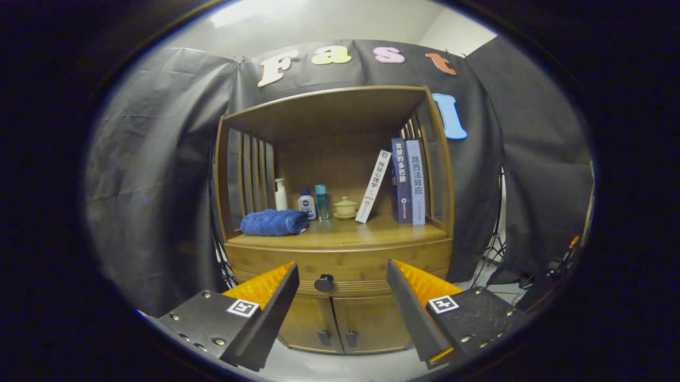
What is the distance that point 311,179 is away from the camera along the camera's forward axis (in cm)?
69.6

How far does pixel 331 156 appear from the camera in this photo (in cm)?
68.5

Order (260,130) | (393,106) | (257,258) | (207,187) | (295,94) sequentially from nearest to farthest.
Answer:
(257,258) < (393,106) < (260,130) < (207,187) < (295,94)

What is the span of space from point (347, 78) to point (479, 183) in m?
0.942

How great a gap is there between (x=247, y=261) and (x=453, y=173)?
89.2cm

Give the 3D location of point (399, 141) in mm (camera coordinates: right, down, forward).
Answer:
(160, -184, 455)

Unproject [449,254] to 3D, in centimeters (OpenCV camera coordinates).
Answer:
(22.7, 13.9, 30.7)

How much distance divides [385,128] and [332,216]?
0.439 m

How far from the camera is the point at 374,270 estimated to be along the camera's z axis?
31.7 centimetres

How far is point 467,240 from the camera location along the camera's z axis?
2.438ft

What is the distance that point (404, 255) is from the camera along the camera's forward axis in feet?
1.024

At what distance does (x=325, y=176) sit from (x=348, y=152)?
0.146 metres

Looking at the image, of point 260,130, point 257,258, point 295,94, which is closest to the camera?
point 257,258

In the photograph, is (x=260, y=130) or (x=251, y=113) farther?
(x=260, y=130)

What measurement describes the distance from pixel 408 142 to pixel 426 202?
0.623 feet

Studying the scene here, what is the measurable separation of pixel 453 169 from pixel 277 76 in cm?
115.6

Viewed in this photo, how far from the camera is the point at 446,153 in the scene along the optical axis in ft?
0.996

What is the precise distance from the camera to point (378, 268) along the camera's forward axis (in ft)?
1.037

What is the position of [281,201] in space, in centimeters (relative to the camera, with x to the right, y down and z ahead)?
(-22.9, 1.6, 61.7)

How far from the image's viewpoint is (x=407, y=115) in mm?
469

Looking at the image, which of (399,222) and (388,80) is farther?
(388,80)

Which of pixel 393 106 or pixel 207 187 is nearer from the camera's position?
pixel 393 106

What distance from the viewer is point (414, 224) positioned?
16.92 inches
